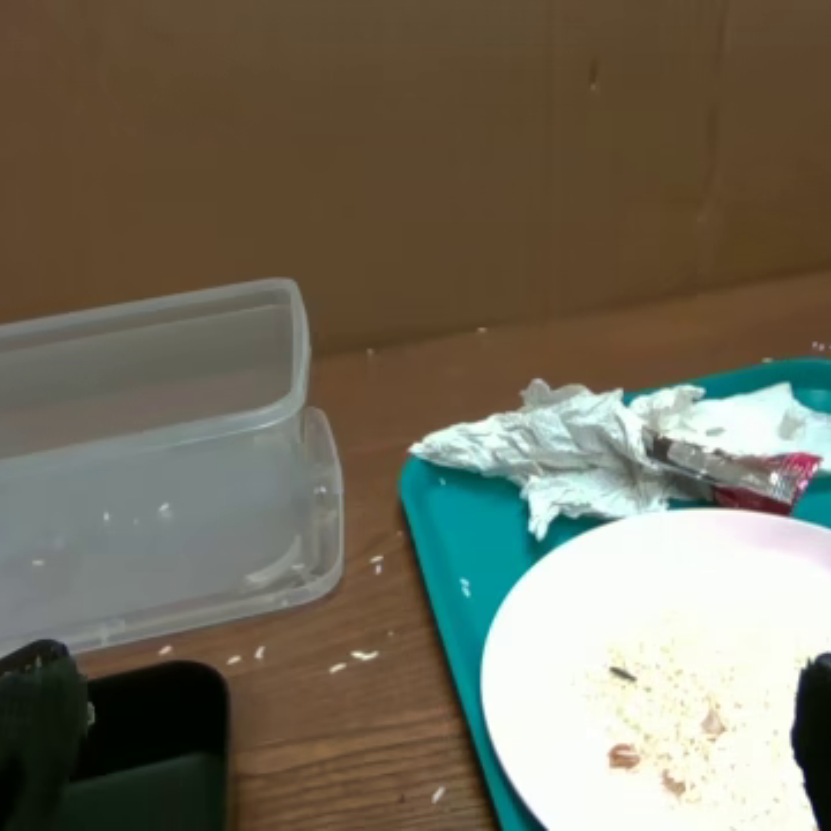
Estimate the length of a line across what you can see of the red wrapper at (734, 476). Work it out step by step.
Actual size ≈ 6.4 cm
Edges: (667, 469), (807, 485)
Size in pixels = √((807 − 667)² + (485 − 469)²) = 141 px
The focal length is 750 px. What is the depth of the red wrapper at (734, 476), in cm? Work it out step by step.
Distance from the camera = focal length × actual size ÷ size in pixels = 750 × 6.4 ÷ 141 = 34.0 cm
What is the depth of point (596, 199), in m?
0.592
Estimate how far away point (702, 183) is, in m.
0.601
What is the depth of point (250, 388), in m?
0.467
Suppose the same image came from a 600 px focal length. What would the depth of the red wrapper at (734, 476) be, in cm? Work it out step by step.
Distance from the camera = focal length × actual size ÷ size in pixels = 600 × 6.4 ÷ 141 = 27.2 cm
